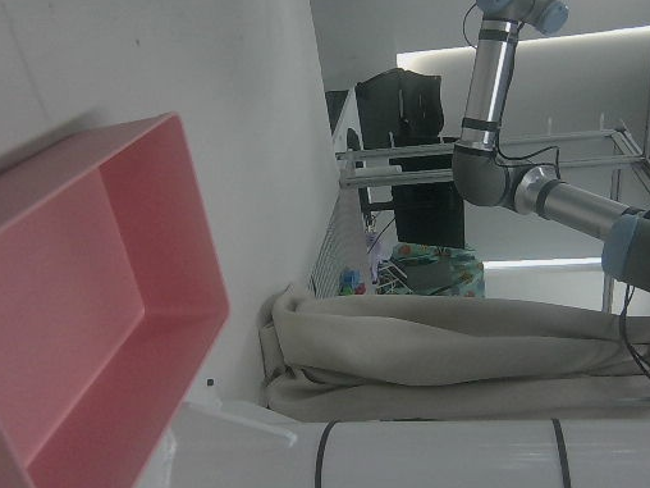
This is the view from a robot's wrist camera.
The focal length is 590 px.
Compared with the spot at pixel (289, 261), is the spot at pixel (348, 206) closer to the camera? (yes/no) -> No
Is the spot at pixel (332, 473) further away from the camera than the spot at pixel (9, 274)? (yes/no) -> Yes
Straight-line distance, the spot at pixel (332, 473) to the spot at pixel (332, 411)? Measure in mm. A rough figure will do. Reply in plain English. -> Best guess: 395 millimeters.
The spot at pixel (83, 384) vs the spot at pixel (332, 411): is the first one farther from the camera? (yes/no) -> No
